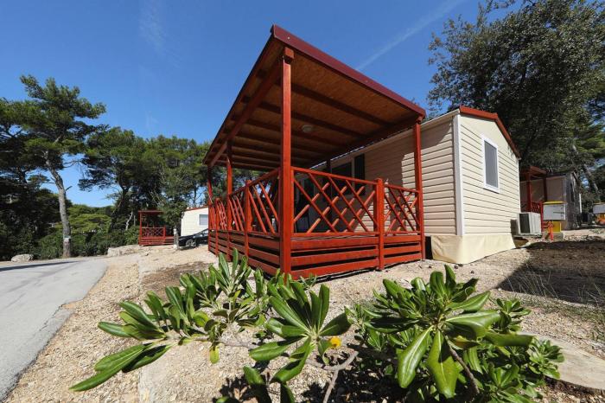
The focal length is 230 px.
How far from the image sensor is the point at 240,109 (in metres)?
4.72

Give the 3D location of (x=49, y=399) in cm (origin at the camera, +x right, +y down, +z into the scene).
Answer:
(-164, 128, 147)

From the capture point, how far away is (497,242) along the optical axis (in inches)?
228

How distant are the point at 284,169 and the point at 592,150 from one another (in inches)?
1224

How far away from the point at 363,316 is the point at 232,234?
4.64 meters

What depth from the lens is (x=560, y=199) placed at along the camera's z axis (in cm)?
1261

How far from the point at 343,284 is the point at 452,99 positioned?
14132 millimetres

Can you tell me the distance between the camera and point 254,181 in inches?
159

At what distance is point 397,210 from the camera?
5.37 m

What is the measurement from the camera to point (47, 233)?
18.7 metres

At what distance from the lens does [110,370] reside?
0.51m

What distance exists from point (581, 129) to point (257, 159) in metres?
17.8

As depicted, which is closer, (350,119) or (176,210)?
(350,119)

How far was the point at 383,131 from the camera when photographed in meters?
5.62

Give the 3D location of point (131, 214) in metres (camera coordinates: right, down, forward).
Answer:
(-17.64, 1.38, 23.52)

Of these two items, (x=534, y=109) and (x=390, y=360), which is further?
(x=534, y=109)

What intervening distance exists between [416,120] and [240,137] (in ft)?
13.8

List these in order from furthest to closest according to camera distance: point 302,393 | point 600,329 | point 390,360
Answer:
point 600,329 → point 302,393 → point 390,360

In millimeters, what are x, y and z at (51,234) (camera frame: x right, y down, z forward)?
(-19124, 2535, 17328)

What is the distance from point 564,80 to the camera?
29.8ft

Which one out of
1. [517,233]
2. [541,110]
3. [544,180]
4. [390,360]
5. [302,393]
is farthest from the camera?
[544,180]

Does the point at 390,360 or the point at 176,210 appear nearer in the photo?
the point at 390,360

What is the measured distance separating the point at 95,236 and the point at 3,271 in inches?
530
